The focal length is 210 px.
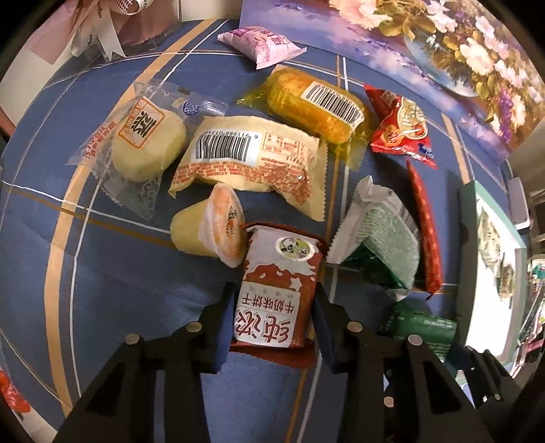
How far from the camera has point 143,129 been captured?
0.100 metres

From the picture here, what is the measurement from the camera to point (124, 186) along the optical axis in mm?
113

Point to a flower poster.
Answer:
(442, 44)

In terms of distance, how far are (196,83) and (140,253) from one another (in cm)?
17.3

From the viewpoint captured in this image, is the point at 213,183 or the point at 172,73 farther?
the point at 172,73

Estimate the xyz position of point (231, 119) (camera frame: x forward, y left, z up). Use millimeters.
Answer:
(109, 24, 68)

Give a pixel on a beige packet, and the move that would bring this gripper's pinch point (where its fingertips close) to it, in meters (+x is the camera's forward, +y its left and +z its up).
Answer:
(248, 156), offset (-0.025, 0.012, 0.076)

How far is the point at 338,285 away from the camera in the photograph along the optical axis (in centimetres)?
13.8

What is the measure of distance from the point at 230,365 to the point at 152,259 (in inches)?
3.49

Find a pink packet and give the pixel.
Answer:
[258,44]

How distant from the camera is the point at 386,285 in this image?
0.120 m

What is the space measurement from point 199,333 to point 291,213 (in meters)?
0.100

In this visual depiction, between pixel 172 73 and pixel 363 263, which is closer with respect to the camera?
pixel 363 263

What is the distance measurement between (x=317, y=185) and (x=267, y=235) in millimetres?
43

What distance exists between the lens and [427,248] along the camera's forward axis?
12.5 centimetres

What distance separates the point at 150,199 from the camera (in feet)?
0.404

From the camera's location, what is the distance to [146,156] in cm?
10.6

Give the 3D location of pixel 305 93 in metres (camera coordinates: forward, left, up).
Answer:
(0.127, -0.025, 0.103)

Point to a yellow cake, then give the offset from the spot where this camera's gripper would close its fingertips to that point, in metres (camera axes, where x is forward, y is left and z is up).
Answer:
(316, 102), offset (-0.003, -0.033, 0.130)

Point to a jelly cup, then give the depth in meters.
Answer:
(211, 225), 0.094 meters

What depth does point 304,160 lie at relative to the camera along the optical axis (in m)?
0.110

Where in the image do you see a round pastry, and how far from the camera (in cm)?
(146, 143), 10.3 cm

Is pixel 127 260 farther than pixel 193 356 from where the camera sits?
Yes
